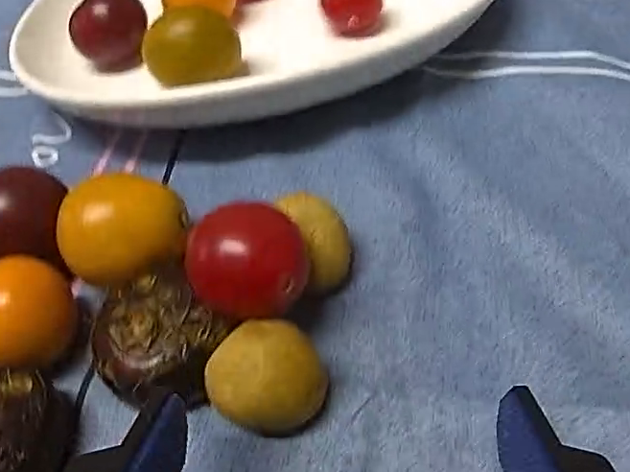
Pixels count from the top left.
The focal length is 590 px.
Input: Viewed from the camera, which direction does the yellow-green fruit @ 268,383 move if it trades places with the orange fruit @ 17,305: left or right?
Output: left
Input: In the camera image, which one lacks the other on its left side: the orange fruit @ 17,305 or the yellow-green fruit @ 268,383?
Output: the orange fruit
